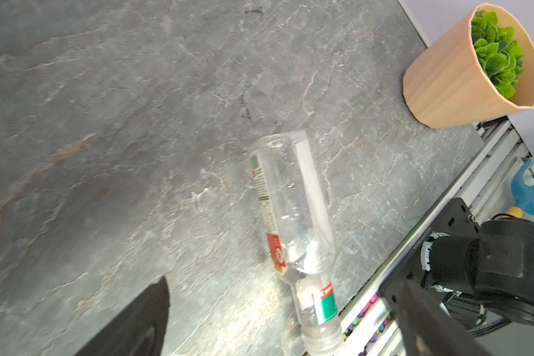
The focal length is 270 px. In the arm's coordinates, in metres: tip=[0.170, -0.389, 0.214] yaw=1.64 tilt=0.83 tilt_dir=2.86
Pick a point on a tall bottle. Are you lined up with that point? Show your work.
Tall bottle: at (285, 177)
Where the gripper would land if it went straight down: (205, 259)
Error right in the image ≈ 0.064 m
Error up in the image ≈ 0.071 m
Image right, in the arm's axes = (cos(yaw), sin(yaw)) = (cos(1.64), sin(1.64)) = (-0.069, 0.998)
Image up, in the arm's axes = (-sin(yaw), cos(yaw)) = (-0.998, -0.069)
Move = error right · image right + error up · image up = 0.064 · (-0.069, 0.998) + 0.071 · (-0.998, -0.069) = (-0.075, 0.059) m
New position = tip + move = (0.170, -0.389) + (-0.075, 0.059) = (0.095, -0.330) m
Length of the move = √((-0.075)² + 0.059²) = 0.095 m
Lined up (within 0.02 m)? 0.095 ≥ 0.02, so no
